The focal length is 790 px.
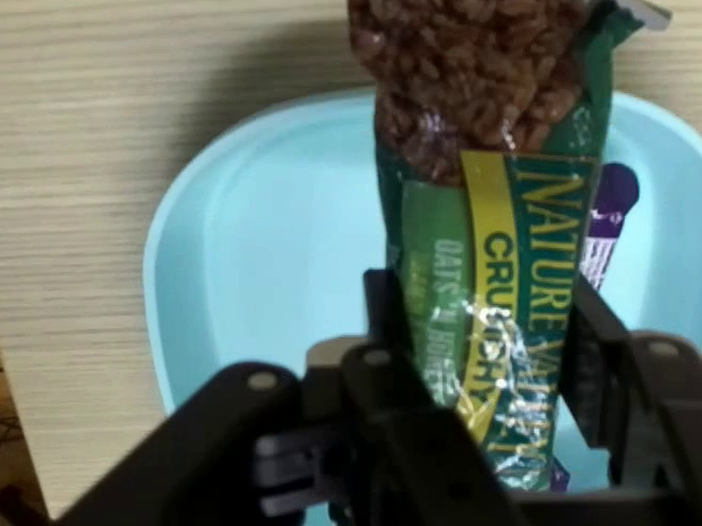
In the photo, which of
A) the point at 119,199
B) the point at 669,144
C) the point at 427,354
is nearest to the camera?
the point at 427,354

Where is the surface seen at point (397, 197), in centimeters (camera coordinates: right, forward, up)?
(0.8, 14.4, 1.2)

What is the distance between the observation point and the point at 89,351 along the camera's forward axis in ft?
0.948

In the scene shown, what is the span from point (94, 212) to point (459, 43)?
0.538ft

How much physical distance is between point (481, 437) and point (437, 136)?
0.058m

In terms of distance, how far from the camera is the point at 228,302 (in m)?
0.277

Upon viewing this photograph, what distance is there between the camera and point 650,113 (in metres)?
0.220

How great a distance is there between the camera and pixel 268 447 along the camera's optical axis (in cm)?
11.4

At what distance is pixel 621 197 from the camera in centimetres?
25.0

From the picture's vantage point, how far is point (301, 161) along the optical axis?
24.9 cm

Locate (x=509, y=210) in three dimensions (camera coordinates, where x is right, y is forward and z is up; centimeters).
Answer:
(2.7, 13.7, 0.9)

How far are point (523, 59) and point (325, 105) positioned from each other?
9.0 centimetres

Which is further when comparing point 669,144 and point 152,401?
point 152,401

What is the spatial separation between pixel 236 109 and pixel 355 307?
0.083 metres

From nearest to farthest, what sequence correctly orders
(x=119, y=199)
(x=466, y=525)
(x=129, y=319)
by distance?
(x=466, y=525) < (x=119, y=199) < (x=129, y=319)

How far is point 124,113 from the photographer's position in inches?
9.44

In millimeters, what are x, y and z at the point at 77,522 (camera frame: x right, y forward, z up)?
(-32, 92, -30)

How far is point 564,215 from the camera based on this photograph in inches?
5.46

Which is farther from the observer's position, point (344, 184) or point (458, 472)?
point (344, 184)

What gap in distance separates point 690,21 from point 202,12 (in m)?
0.143

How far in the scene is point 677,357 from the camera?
5.13 inches

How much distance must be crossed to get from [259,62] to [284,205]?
4.8 cm

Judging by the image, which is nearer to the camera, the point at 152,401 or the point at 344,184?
the point at 344,184
